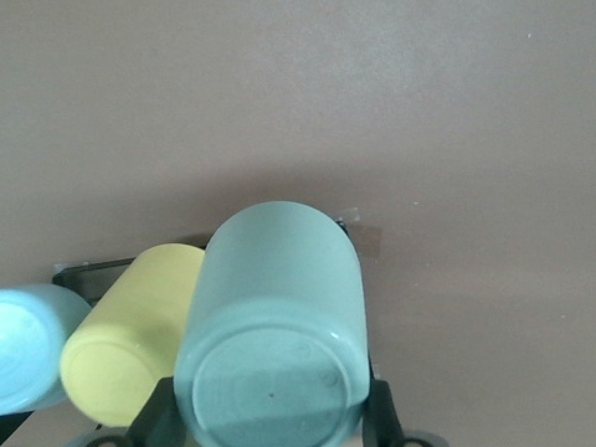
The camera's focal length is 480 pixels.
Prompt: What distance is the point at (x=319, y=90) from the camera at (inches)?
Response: 13.3 in.

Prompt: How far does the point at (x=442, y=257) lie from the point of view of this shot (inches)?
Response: 14.3 in.

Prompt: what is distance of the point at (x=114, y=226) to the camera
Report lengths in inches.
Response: 14.4 in.

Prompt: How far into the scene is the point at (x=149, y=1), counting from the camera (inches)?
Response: 12.9 in.

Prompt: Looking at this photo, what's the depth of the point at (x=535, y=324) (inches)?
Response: 14.7 in.

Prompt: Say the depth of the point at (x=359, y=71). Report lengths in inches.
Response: 13.2 in.

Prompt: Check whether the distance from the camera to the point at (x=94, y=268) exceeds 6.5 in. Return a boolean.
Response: True

